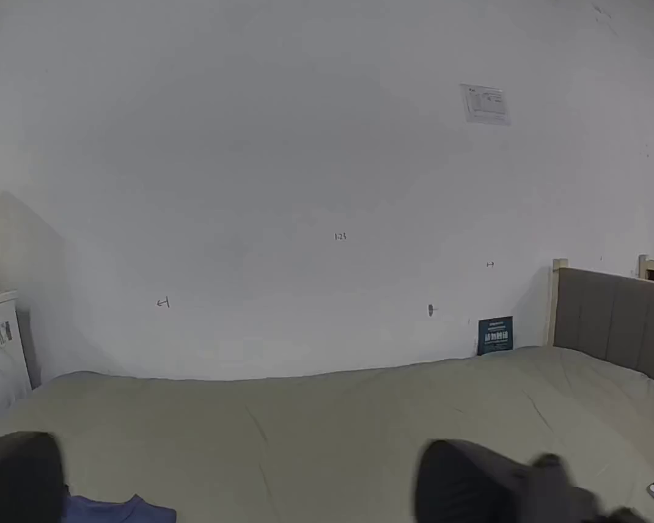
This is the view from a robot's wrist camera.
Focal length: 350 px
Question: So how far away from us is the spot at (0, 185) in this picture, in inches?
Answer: ~38.6 inches

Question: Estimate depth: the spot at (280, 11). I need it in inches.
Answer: ~44.5 inches

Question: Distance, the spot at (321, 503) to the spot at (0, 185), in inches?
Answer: ~64.2 inches

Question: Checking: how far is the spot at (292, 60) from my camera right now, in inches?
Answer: ~45.3 inches

